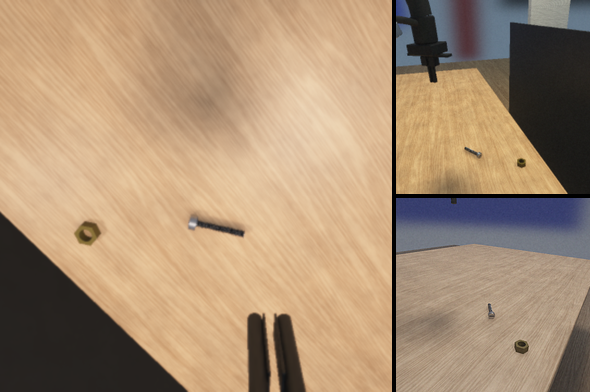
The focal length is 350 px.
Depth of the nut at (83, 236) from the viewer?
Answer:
Maybe 46.0 centimeters.
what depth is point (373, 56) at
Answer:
It's about 34.3 centimeters away.
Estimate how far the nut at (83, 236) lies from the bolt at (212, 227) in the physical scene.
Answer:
Estimated: 16.7 centimeters.
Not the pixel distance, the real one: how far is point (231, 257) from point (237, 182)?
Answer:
Roughly 10.1 centimeters.
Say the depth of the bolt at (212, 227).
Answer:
Around 42.2 centimeters.
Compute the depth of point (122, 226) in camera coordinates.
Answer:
Looks like 45.4 centimeters.
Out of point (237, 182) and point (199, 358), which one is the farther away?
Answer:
Point (199, 358), I'd say.
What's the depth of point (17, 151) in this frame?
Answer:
43.9 centimeters or so.
